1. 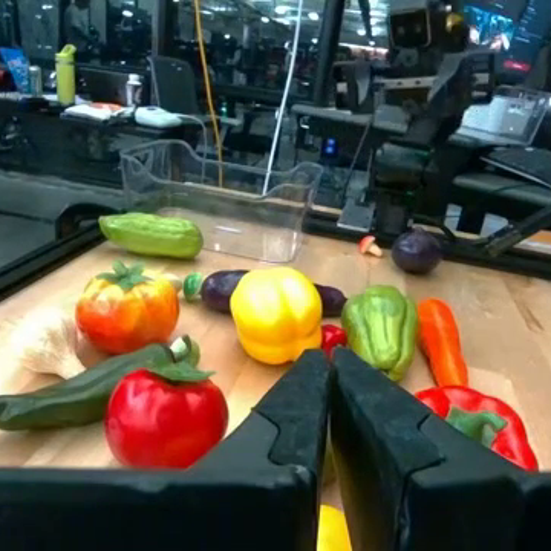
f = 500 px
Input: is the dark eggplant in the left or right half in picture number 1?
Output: Right.
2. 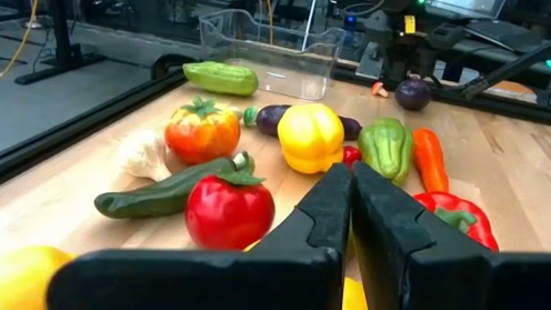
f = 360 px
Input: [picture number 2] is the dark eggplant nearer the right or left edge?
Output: Right.
